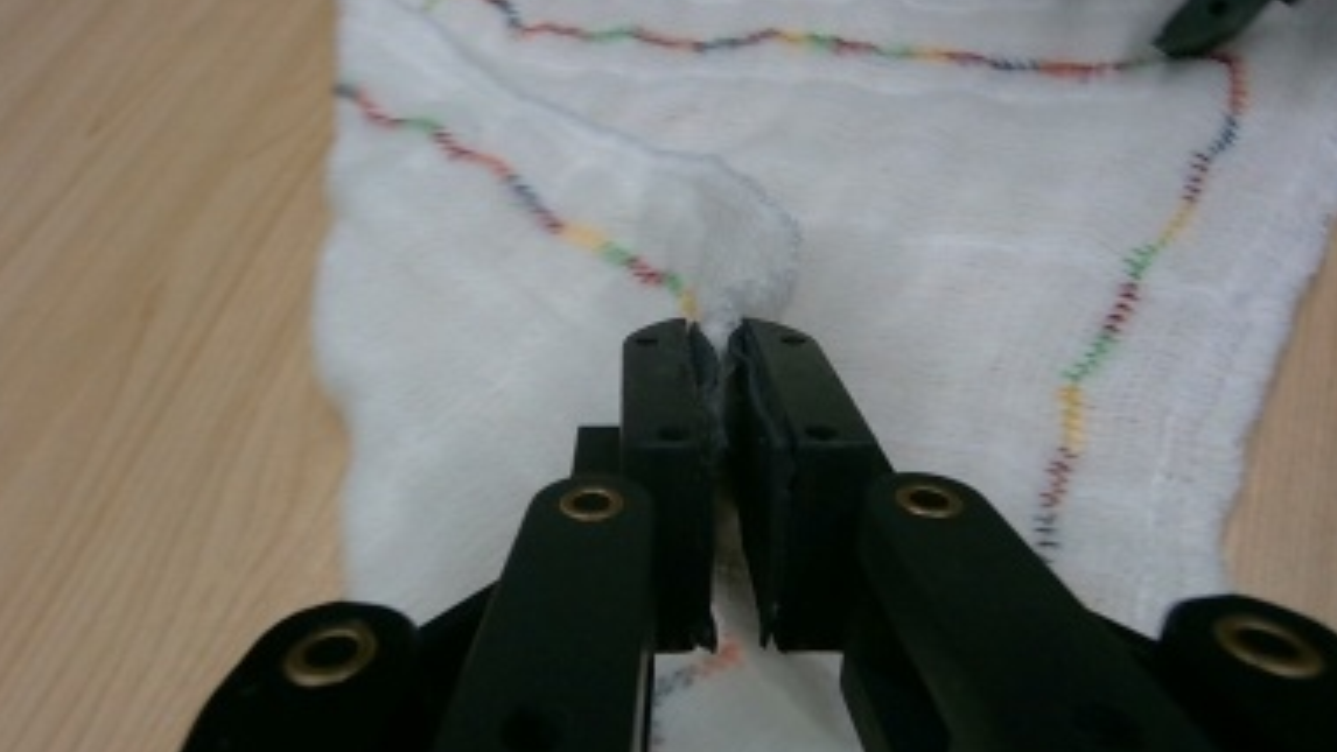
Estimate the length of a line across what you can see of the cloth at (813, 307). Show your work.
True span: about 20.7 cm
Endpoints: (316, 307), (1293, 307)
Span in the image = 1293 - 316 = 977 px
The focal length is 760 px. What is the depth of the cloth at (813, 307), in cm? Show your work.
Depth = focal length * true span / span in the image = 760 * 20.7 / 977 = 16.1 cm
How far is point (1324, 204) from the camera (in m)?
0.16
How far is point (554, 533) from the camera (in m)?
0.07
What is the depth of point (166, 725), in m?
0.15
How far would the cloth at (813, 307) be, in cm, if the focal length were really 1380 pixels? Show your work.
Depth = focal length * true span / span in the image = 1380 * 20.7 / 977 = 29.2 cm
